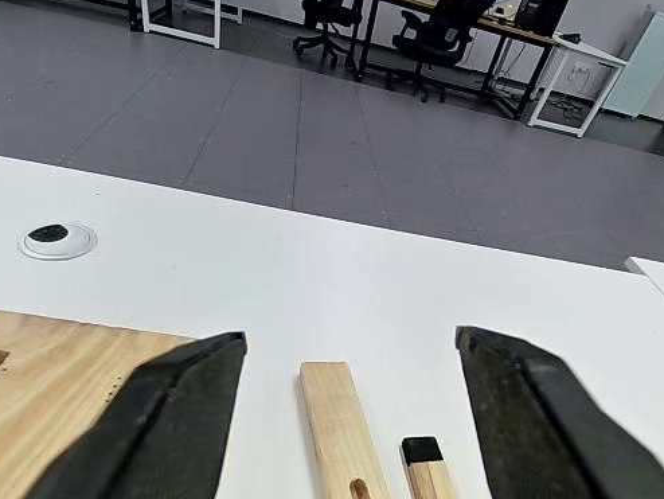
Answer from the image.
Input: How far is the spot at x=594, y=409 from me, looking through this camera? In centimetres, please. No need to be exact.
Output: 6
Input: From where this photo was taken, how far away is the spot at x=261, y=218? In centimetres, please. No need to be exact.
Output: 46
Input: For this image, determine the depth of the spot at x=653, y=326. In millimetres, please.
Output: 452
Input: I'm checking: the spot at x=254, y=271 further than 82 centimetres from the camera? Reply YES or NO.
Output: NO
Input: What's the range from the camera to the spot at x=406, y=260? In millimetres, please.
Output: 452
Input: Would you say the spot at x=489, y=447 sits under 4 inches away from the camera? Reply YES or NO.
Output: YES
